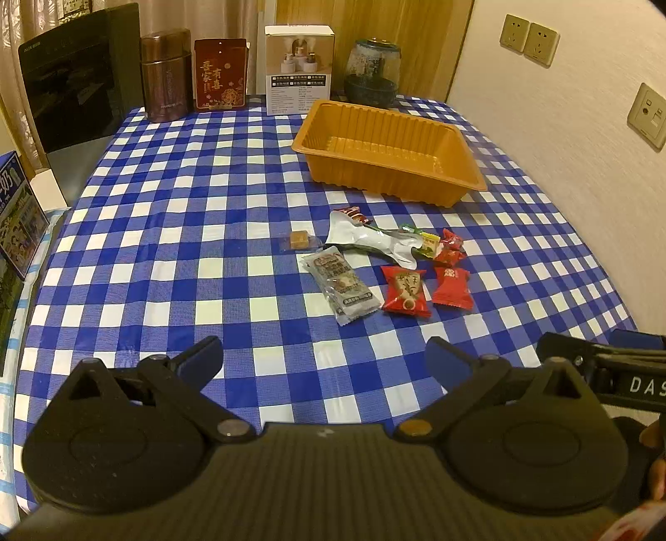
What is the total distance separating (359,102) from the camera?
64.9cm

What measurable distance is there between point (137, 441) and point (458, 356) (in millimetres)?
105

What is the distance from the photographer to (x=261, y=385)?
25.1 cm

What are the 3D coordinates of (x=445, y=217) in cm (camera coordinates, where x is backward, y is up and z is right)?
(-42.9, 6.6, 17.7)

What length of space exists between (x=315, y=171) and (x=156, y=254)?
0.793 ft

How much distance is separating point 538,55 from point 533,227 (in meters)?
0.395

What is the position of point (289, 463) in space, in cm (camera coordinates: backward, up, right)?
(-4.9, -3.8, -0.7)

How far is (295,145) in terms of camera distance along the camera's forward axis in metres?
0.391

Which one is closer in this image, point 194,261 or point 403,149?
point 194,261

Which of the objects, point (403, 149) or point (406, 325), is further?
point (403, 149)

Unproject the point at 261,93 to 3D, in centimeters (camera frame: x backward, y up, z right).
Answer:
(-67.7, 42.1, -15.9)

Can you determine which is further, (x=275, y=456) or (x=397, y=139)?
(x=397, y=139)

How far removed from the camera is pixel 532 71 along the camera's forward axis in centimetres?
46.9

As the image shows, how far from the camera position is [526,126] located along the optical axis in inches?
21.17

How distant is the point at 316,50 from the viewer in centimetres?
50.4

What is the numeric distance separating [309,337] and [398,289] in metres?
0.102

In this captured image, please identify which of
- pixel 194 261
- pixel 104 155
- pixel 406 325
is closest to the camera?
pixel 406 325

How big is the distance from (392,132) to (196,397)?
56.3 cm

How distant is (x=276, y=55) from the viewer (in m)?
0.501

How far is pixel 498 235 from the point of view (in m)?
0.419

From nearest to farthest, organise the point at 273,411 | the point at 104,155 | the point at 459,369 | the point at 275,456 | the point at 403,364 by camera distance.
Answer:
the point at 275,456 < the point at 459,369 < the point at 273,411 < the point at 403,364 < the point at 104,155

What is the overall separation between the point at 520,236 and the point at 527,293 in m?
0.120

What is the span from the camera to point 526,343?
29.8 cm
